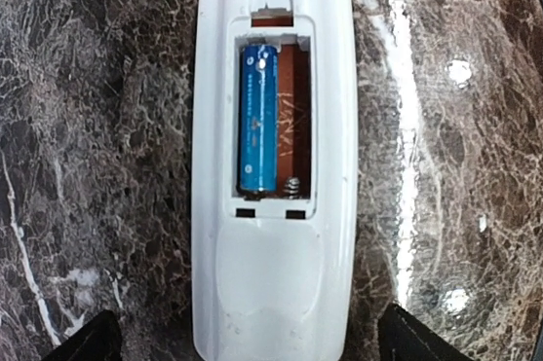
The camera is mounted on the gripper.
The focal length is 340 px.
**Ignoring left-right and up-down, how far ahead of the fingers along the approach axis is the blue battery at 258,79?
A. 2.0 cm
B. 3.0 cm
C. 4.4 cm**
B

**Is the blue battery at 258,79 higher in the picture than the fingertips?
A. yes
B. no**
A

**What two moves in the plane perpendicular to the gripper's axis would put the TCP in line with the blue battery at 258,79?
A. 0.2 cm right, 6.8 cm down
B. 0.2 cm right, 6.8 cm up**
B

